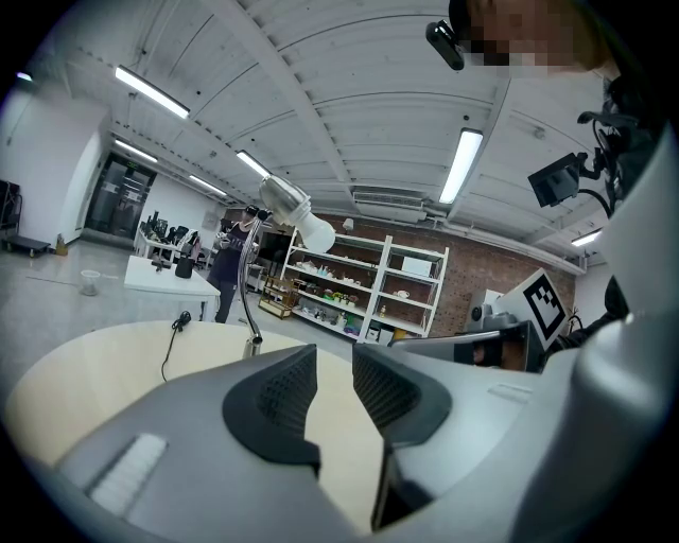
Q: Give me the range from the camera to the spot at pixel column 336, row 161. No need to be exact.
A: About 225 centimeters.
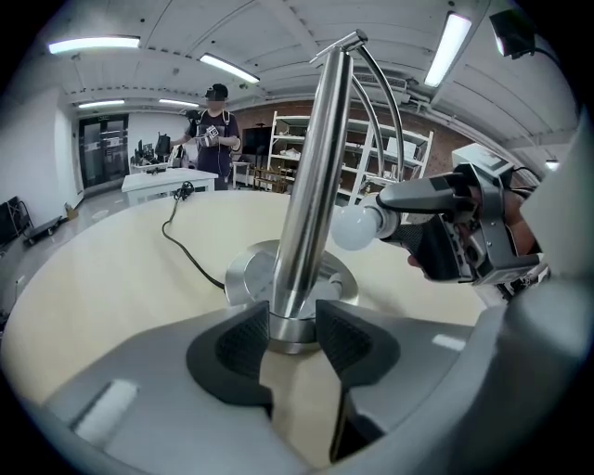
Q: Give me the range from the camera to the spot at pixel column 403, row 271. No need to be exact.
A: About 24 centimeters.
